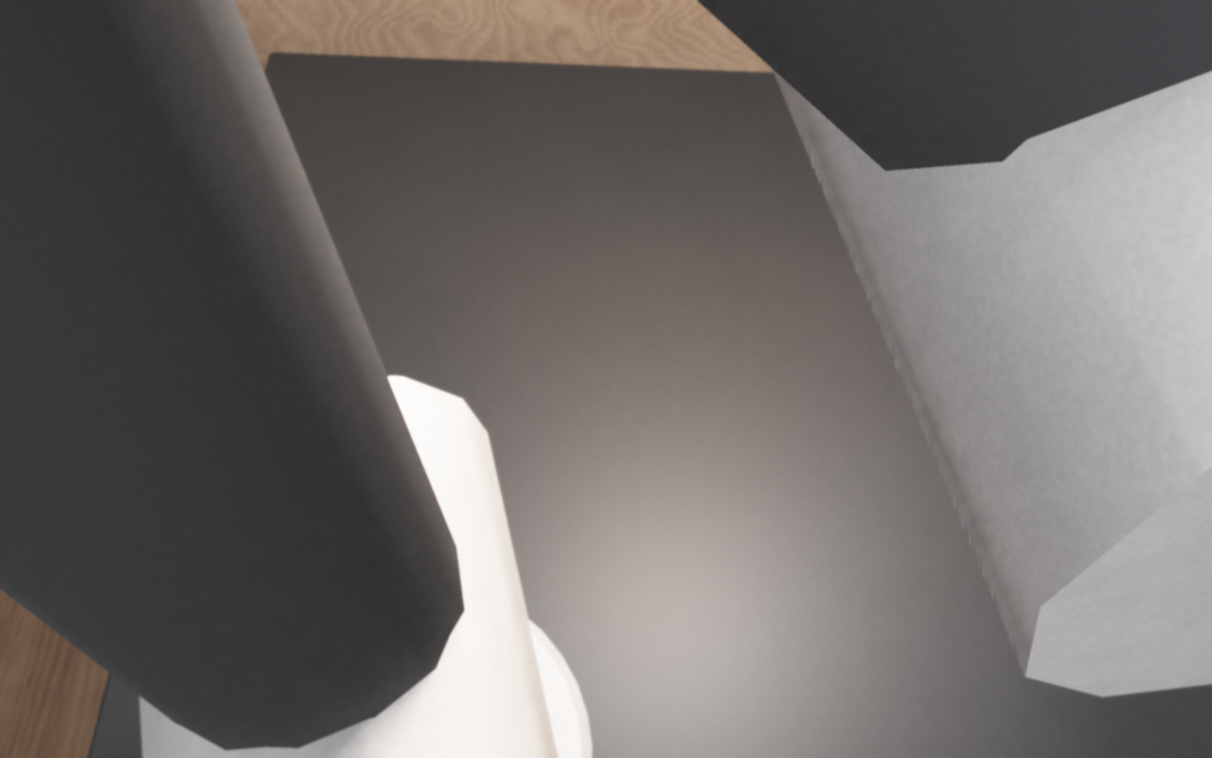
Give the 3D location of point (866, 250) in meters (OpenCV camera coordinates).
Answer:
(0.029, -0.014, 0.144)

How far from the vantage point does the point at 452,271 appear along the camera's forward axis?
621mm

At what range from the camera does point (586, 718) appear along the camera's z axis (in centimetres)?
47.9

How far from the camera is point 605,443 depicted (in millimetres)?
573

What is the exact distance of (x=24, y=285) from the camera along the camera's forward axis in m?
0.146

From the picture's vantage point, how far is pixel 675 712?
51.2 cm

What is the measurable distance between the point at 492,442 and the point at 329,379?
1.184 feet

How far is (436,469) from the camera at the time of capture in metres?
0.353

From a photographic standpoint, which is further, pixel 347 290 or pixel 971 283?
pixel 347 290

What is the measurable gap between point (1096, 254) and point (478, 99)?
1.978 feet

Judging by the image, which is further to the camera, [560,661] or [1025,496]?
[560,661]

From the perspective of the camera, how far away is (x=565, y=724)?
474mm

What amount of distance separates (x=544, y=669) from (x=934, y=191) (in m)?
0.389

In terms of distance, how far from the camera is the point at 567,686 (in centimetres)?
48.1

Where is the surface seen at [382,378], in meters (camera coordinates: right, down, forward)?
(-0.044, 0.000, 0.255)

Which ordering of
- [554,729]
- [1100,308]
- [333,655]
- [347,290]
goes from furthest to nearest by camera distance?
[554,729], [333,655], [347,290], [1100,308]

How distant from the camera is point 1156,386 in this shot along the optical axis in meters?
0.095

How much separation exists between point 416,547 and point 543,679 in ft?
0.712

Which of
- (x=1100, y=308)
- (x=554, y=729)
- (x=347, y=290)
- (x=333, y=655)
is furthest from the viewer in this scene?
(x=554, y=729)

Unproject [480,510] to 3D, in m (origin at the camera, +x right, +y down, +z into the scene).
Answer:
(-0.035, 0.037, 0.360)

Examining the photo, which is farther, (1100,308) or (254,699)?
(254,699)

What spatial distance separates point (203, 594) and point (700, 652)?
0.330 meters

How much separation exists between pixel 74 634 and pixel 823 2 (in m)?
0.196
